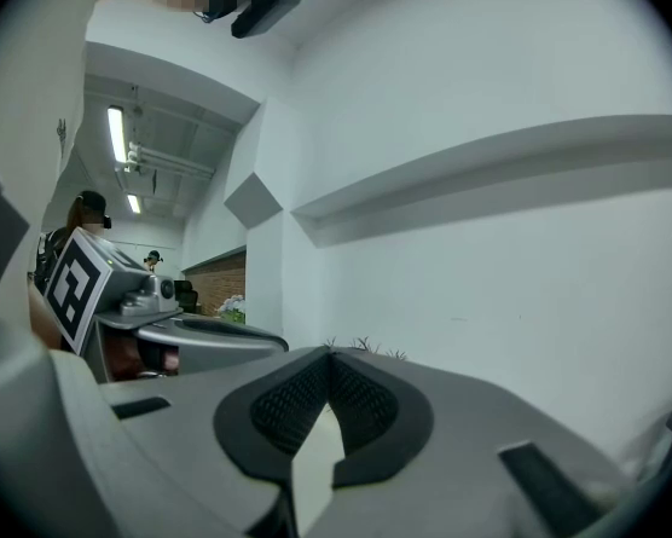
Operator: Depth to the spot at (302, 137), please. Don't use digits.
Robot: Seventy-two centimetres.
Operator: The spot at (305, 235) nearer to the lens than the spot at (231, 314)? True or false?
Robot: True.
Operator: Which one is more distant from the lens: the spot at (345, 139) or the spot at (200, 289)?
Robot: The spot at (200, 289).
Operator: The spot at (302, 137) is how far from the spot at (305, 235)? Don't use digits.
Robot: Forty-seven centimetres.
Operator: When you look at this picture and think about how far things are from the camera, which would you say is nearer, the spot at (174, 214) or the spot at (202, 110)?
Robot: The spot at (202, 110).
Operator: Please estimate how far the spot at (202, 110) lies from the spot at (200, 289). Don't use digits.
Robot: Two hundred sixty centimetres.
